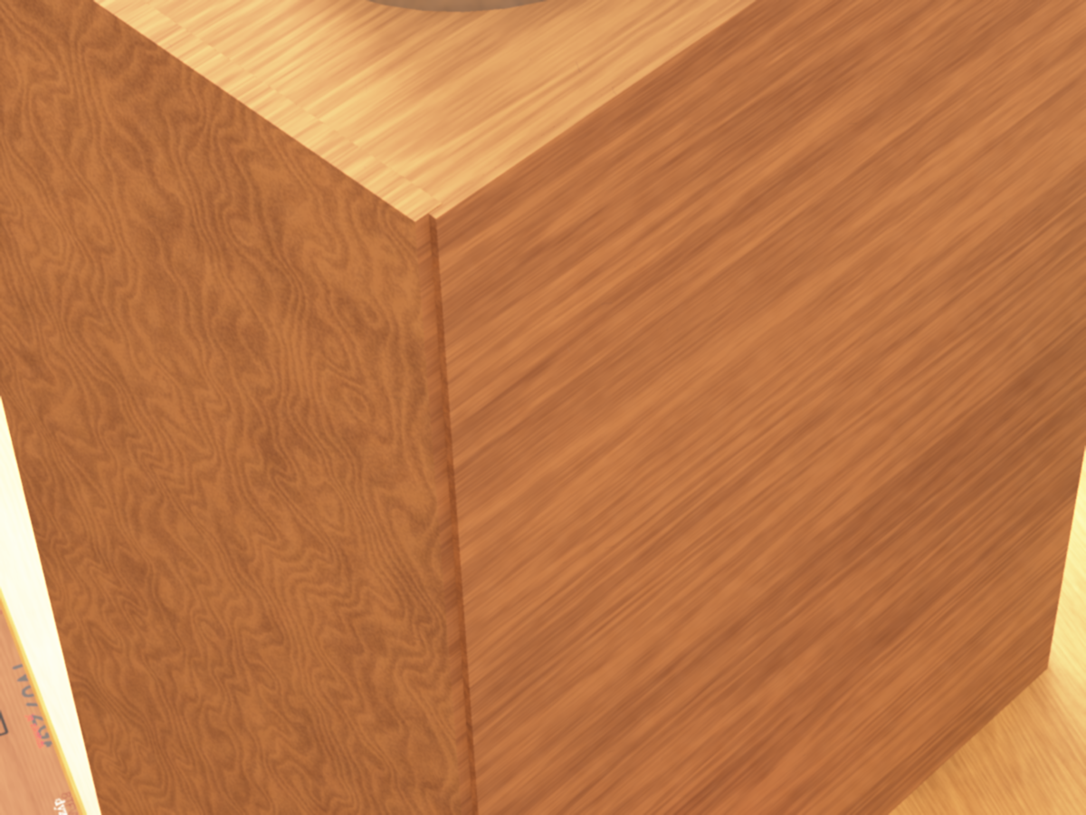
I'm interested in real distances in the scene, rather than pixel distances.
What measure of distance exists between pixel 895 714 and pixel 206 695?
14.23 inches

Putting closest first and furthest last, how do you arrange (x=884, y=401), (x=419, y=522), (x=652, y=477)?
(x=419, y=522) < (x=652, y=477) < (x=884, y=401)

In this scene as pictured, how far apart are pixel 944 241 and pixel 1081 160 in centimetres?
9.9

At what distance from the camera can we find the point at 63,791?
2409 mm

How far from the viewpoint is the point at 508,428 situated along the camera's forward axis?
1.000 metres

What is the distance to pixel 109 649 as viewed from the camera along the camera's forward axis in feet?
4.411

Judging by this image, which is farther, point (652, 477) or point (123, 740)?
point (123, 740)

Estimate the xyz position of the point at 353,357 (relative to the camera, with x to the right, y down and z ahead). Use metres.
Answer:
(-0.067, -0.018, 0.984)

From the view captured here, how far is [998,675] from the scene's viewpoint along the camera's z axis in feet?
4.929

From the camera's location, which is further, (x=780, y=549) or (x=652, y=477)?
(x=780, y=549)

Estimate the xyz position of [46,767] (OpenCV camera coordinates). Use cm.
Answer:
(-42.9, 31.1, 242.6)

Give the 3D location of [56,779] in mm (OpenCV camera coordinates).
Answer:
(-419, 320, 2417)

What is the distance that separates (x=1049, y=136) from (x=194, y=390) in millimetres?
383

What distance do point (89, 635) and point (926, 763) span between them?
17.77 inches

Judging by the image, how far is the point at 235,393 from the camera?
1074 mm

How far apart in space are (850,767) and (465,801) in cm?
33.7

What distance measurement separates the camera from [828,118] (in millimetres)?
1053

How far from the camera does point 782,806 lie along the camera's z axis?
1.374 metres

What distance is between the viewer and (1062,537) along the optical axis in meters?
1.464

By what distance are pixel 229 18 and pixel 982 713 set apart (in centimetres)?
70.9

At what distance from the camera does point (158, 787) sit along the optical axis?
140.4 cm

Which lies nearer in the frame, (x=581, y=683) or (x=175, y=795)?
(x=581, y=683)

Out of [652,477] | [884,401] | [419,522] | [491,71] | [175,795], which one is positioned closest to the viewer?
[491,71]
